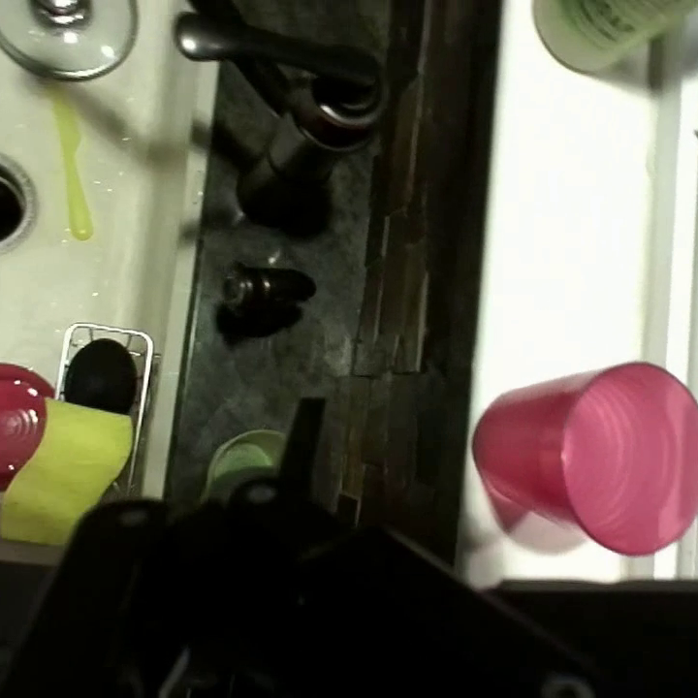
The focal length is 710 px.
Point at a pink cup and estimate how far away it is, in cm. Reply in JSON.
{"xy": [592, 442], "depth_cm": 26.3}
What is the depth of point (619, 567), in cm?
38.0
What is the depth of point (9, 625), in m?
0.493
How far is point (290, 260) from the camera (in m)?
0.607
